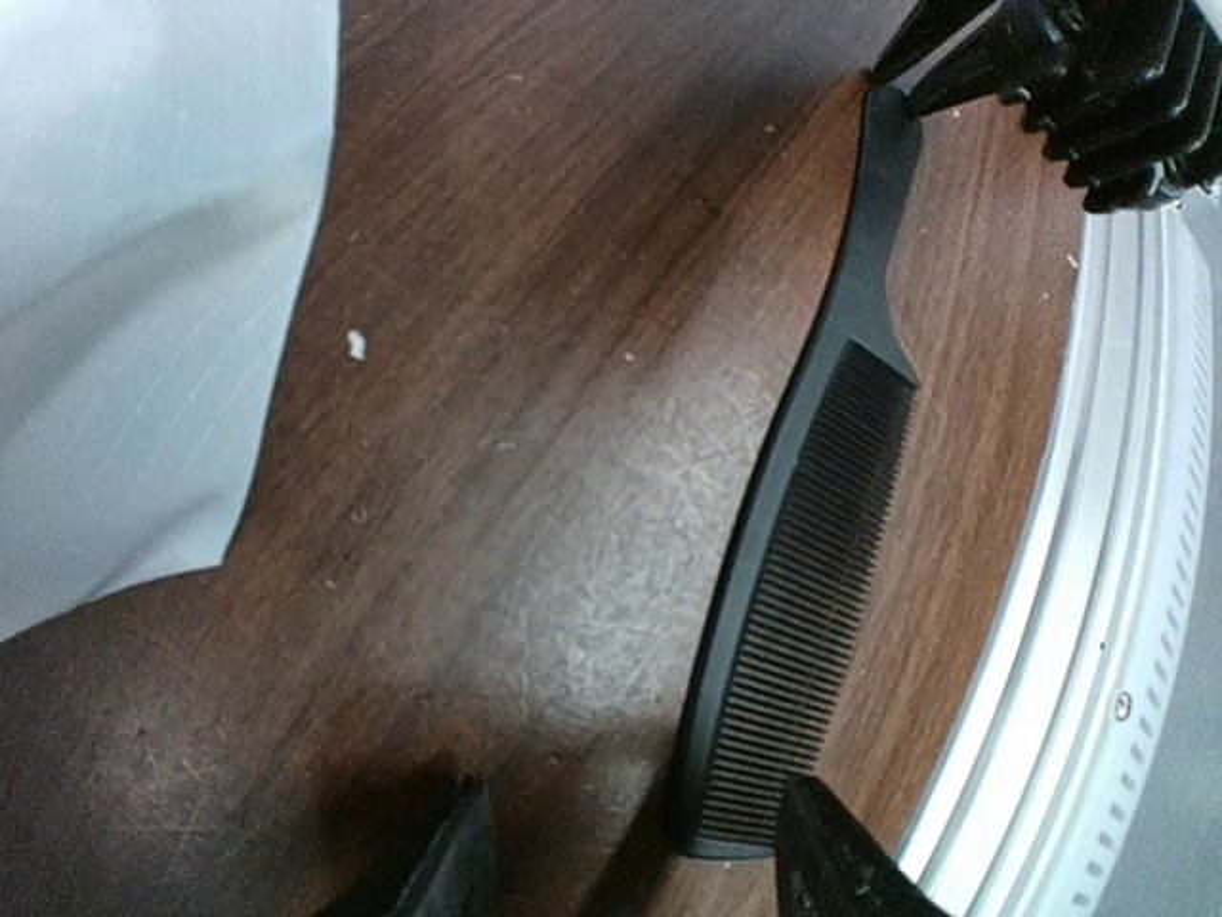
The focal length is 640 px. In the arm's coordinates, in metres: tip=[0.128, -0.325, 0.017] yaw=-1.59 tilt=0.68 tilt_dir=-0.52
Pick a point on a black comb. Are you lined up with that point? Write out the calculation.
Black comb: at (778, 640)
Spot straight below the gripper: (608, 789)
Error right in the image ≈ 0.035 m
Error up in the image ≈ 0.026 m
Image right, in the arm's axes = (cos(yaw), sin(yaw)) = (cos(-1.59), sin(-1.59)) = (-0.019, -1.000)
Image up, in the arm's axes = (-sin(yaw), cos(yaw)) = (1.000, -0.019)
Move = error right · image right + error up · image up = 0.035 · (-0.019, -1.000) + 0.026 · (1.000, -0.019) = (0.025, -0.035) m
Goal = tip + move = (0.128, -0.325) + (0.025, -0.035) = (0.153, -0.360) m
Distance to move = √(0.025² + (-0.035)²) = 0.043 m
Lined up (within 0.02 m)? 0.043 ≥ 0.02, so no
